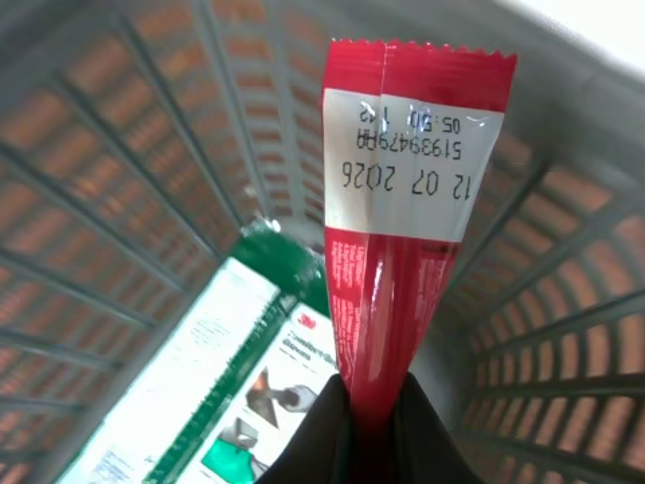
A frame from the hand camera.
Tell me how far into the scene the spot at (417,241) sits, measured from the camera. Around 8 centimetres.
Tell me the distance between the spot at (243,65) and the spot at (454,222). Around 21 centimetres.
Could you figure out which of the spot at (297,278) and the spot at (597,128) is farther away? The spot at (297,278).
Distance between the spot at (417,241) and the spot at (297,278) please Around 29 centimetres.
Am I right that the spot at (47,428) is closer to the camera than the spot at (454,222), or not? No.
